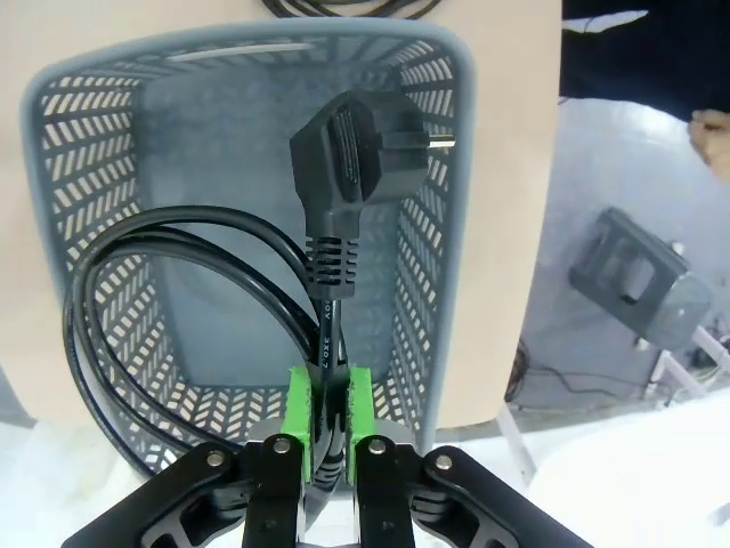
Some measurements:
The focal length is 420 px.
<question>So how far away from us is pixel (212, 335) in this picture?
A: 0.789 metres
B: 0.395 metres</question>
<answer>B</answer>
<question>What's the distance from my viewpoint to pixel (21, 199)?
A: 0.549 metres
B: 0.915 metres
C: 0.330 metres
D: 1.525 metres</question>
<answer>C</answer>
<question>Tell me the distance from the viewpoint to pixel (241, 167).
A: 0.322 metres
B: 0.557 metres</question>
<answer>A</answer>
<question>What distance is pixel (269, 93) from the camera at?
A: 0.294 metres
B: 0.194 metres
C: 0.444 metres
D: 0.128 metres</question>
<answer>A</answer>
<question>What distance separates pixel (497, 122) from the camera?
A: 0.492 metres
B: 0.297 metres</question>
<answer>B</answer>
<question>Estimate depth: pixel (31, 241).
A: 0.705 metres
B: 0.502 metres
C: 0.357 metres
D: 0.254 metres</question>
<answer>C</answer>
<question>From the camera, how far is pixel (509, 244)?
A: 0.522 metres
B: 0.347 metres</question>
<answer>B</answer>
